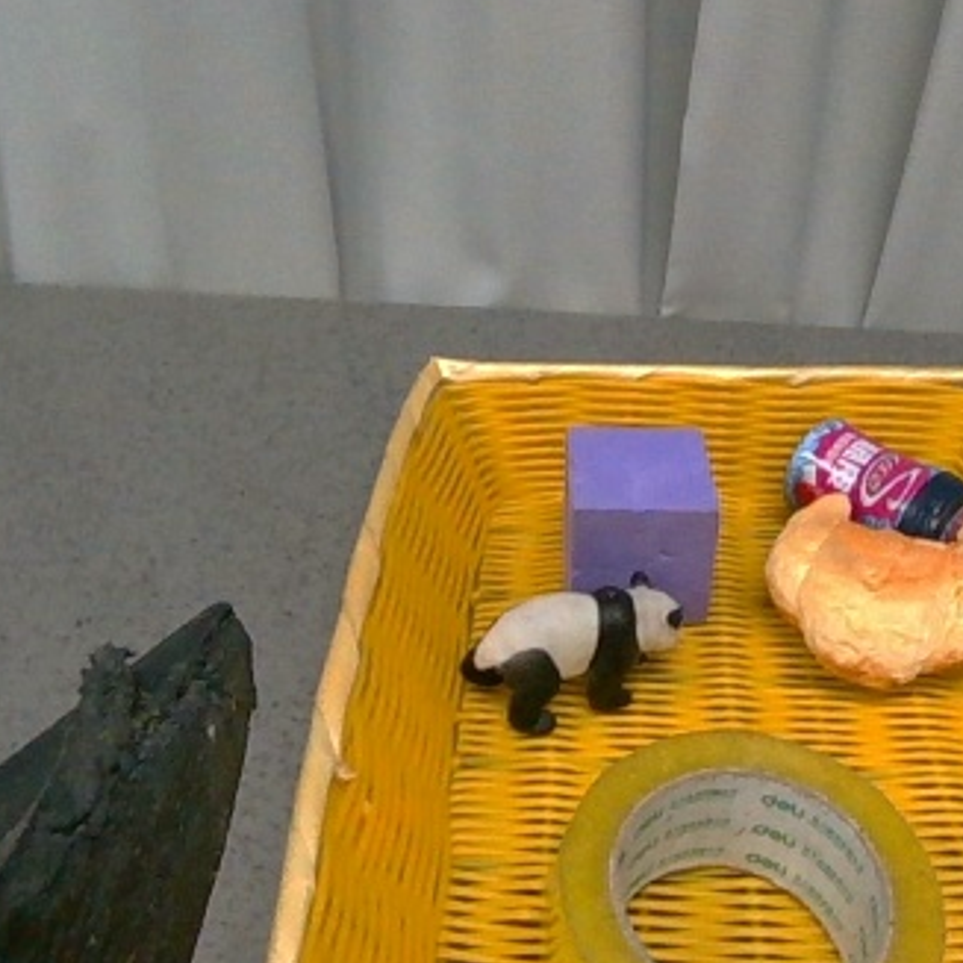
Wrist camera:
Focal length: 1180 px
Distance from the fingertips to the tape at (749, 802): 28.9 centimeters.
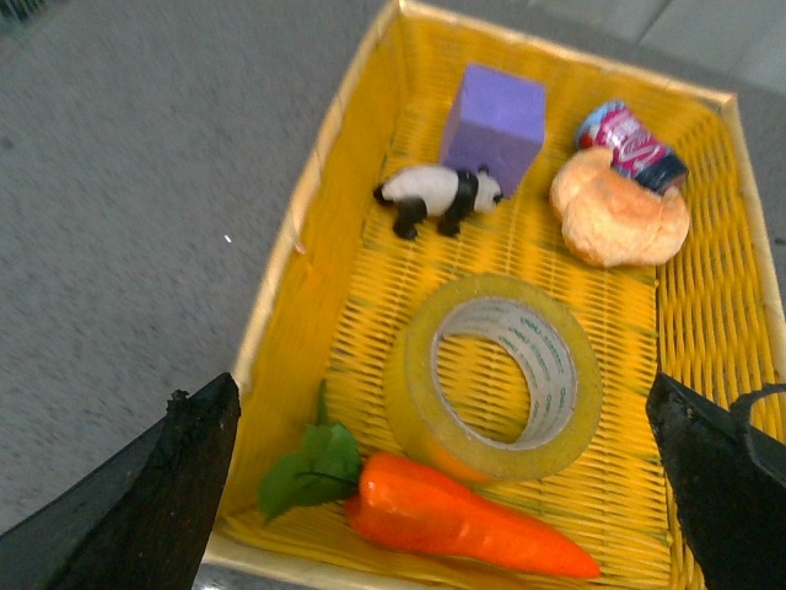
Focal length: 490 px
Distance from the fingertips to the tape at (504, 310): 18.5 centimeters.
